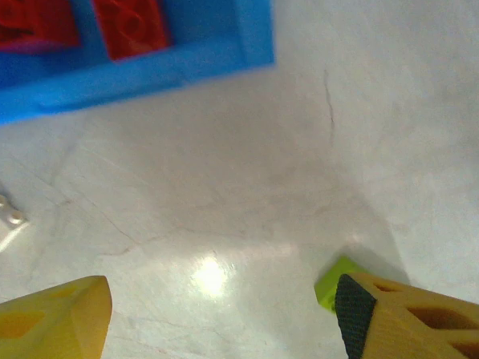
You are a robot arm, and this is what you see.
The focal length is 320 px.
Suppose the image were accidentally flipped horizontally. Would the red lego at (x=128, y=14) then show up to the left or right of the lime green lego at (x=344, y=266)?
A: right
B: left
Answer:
A: right
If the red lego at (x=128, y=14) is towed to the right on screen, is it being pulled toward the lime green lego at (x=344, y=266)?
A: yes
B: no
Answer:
A: yes
